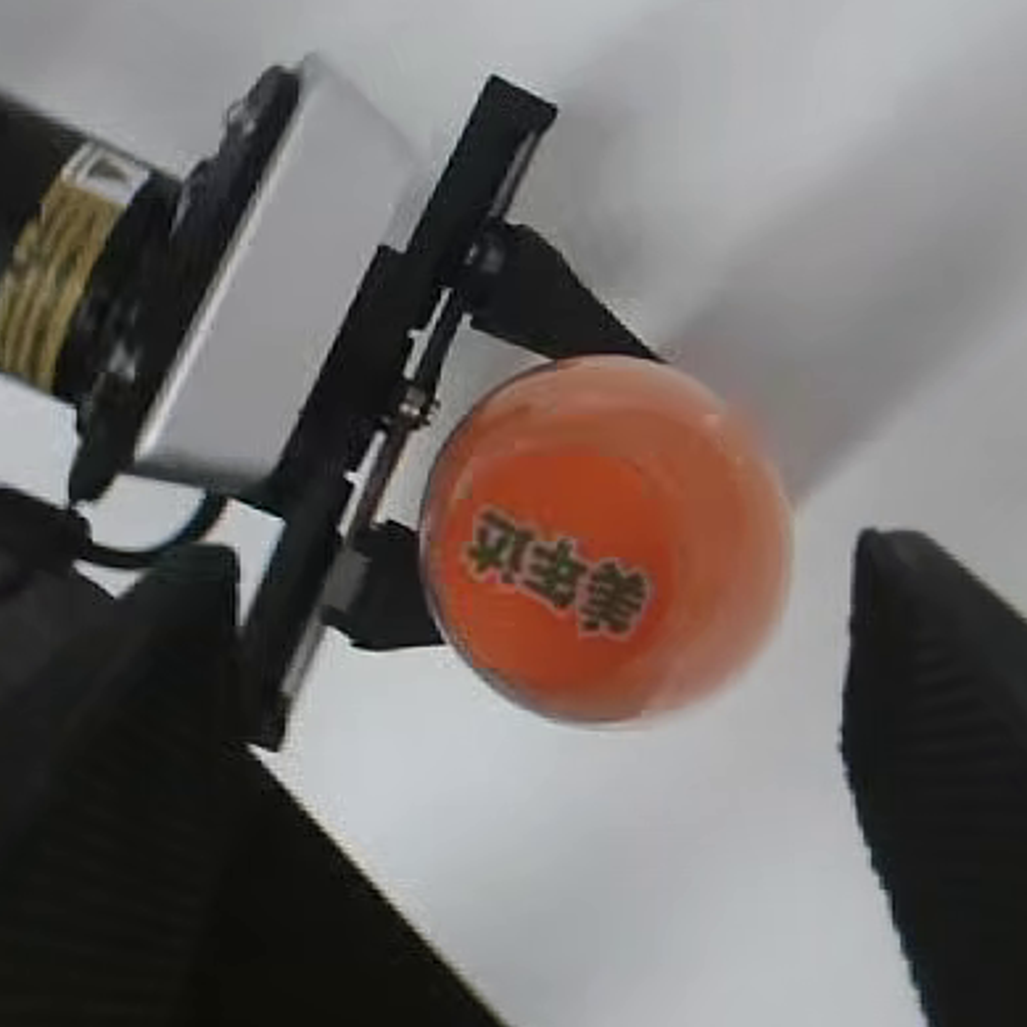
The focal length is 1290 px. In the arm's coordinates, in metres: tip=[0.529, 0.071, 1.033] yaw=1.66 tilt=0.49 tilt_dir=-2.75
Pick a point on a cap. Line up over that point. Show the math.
Cap: pixel (608, 542)
Going straight down, the gripper lands at: (584, 595)
Error right in the image ≈ 0.003 m
Error up in the image ≈ 0.006 m
Image right, in the arm's axes = (cos(yaw), sin(yaw)) = (cos(1.66), sin(1.66)) = (-0.089, 0.996)
Image up, in the arm's axes = (-sin(yaw), cos(yaw)) = (-0.996, -0.089)
Move = error right * image right + error up * image up = 0.003 * (-0.089, 0.996) + 0.006 * (-0.996, -0.089) = (-0.006, 0.002) m
Goal = tip + move = (0.529, 0.071) + (-0.006, 0.002) = (0.523, 0.073) m
Distance to move = sqrt((-0.006)^2 + 0.002^2) = 0.006 m
Lined up before moving (within 0.02 m)? 0.006 < 0.02, so yes
